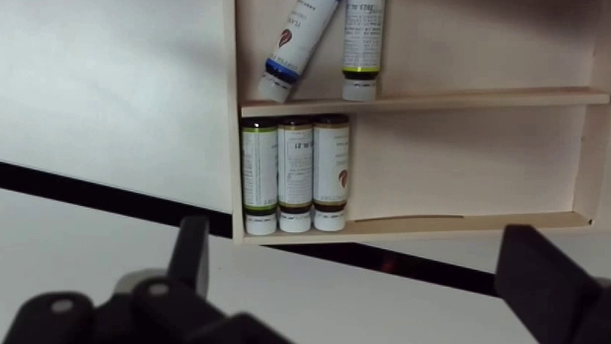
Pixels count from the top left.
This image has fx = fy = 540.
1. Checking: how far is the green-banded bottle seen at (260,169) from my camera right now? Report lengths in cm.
35.5 cm
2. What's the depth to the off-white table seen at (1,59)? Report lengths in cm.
33.4 cm
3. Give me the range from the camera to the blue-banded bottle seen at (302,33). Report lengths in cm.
33.4 cm
